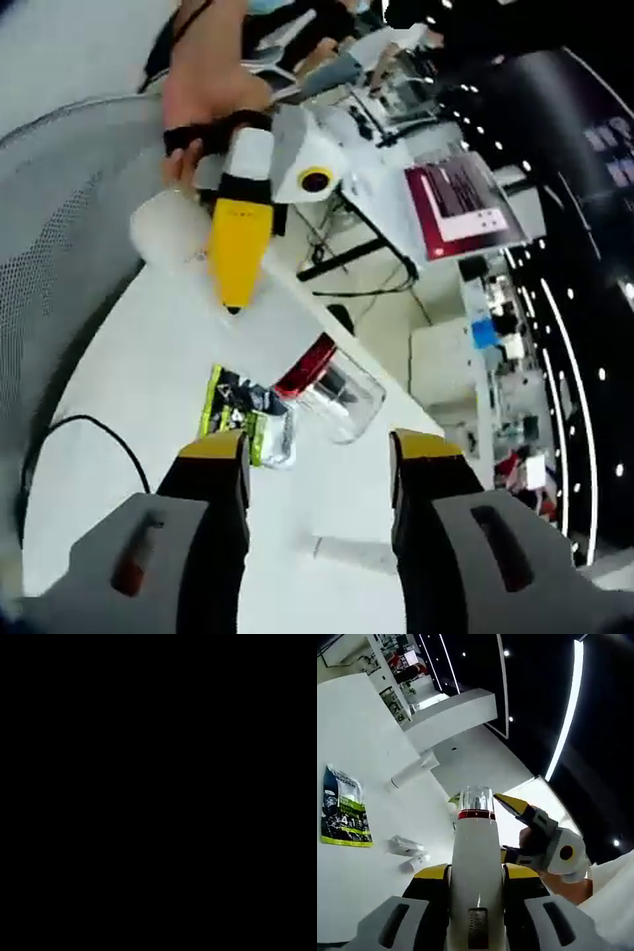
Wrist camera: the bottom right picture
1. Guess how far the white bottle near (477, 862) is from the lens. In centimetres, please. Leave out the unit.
8.9
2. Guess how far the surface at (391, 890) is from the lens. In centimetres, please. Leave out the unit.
17.9
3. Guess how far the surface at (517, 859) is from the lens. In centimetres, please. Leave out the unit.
17.8
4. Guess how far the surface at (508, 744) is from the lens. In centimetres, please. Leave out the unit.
343.8
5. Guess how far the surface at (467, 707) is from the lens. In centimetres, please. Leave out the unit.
249.9
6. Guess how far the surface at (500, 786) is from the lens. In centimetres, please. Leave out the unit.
295.6
